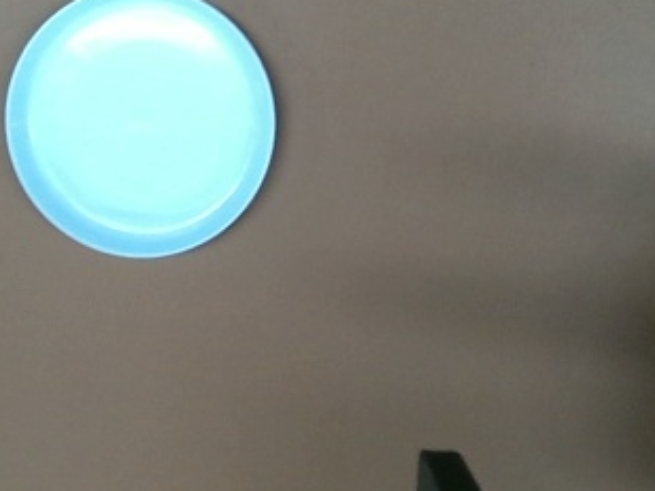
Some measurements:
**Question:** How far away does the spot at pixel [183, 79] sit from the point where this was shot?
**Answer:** It's 548 mm away.

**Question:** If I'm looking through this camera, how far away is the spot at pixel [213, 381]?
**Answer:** It's about 602 mm away.

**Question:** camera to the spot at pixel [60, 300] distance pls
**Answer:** It's 587 mm away.

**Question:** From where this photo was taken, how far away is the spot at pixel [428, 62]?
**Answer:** It's 557 mm away.

